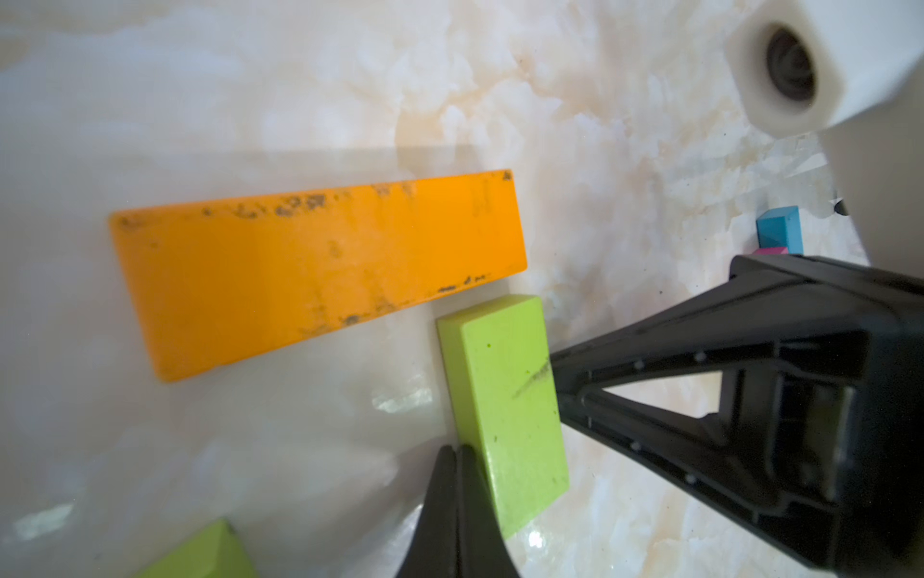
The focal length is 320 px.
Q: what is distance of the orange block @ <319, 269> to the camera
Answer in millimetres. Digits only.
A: 67
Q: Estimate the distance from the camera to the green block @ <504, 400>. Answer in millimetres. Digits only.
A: 88
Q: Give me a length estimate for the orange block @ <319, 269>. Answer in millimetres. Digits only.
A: 85
